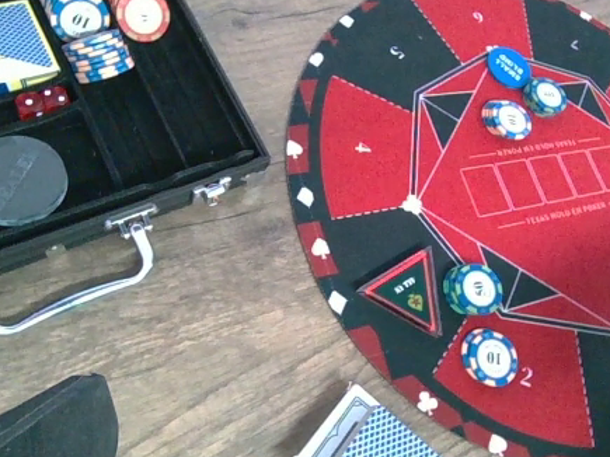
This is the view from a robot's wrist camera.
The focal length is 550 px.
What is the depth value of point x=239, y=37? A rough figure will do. ~47 cm
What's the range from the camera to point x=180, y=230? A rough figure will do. ~39 cm
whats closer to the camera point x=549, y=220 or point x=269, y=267 Point x=269, y=267
